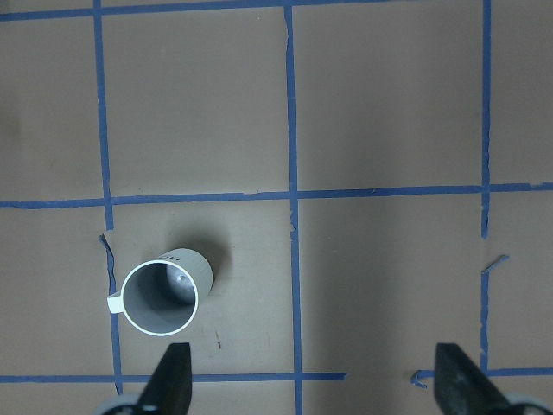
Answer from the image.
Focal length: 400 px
In the left-right direction, the cup near (162, 293) is displaced from the claw by 164 millimeters to the left.
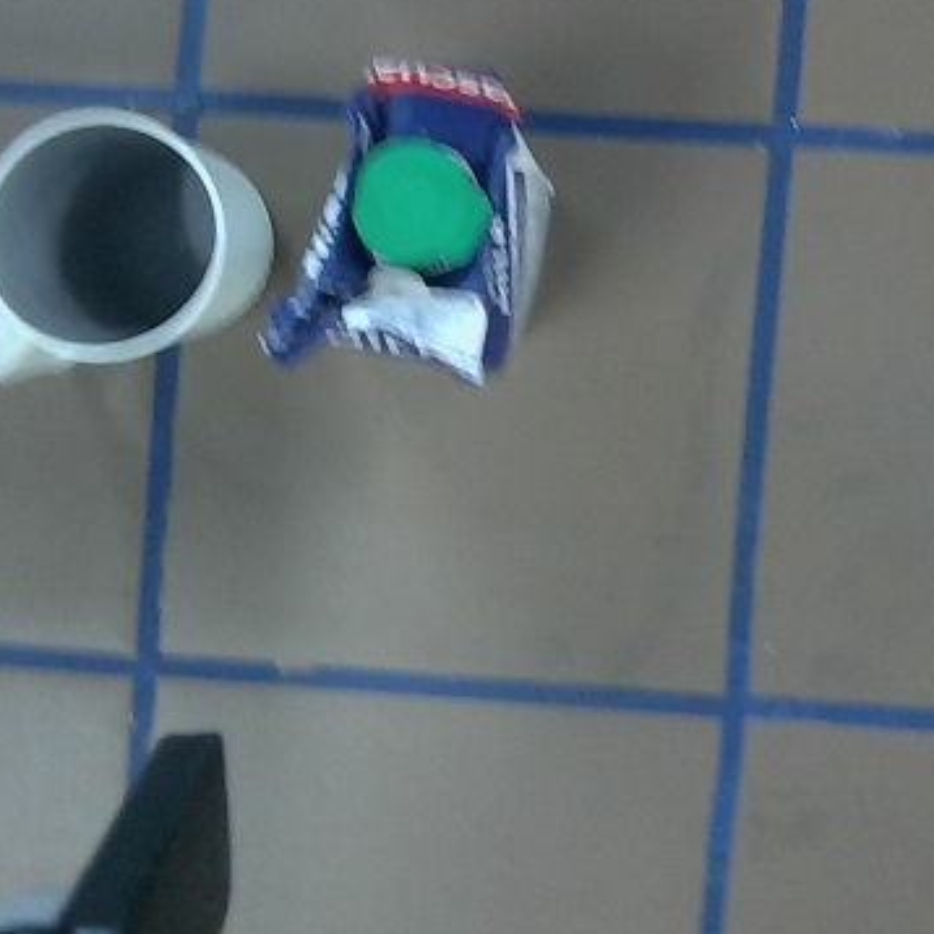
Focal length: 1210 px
In the left-right direction, the cup near (123, 243) is displaced from the claw by 165 millimeters to the left.
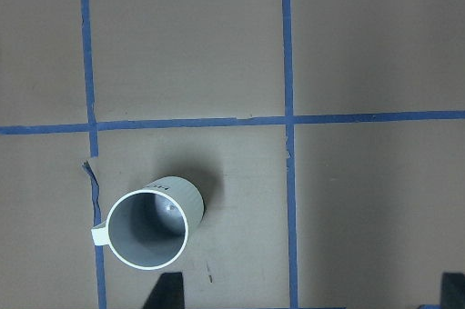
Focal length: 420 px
In the left-right direction, the cup near (147, 227) is displaced from the claw by 167 millimeters to the left.
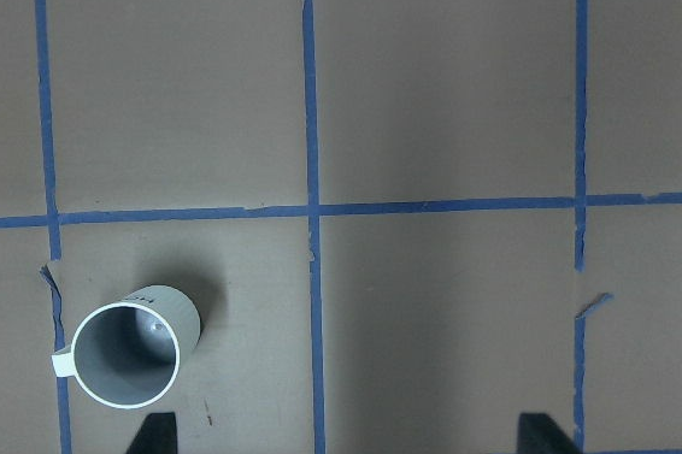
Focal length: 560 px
In the left-right direction, the cup near (125, 353) is displaced from the claw by 170 millimeters to the left.
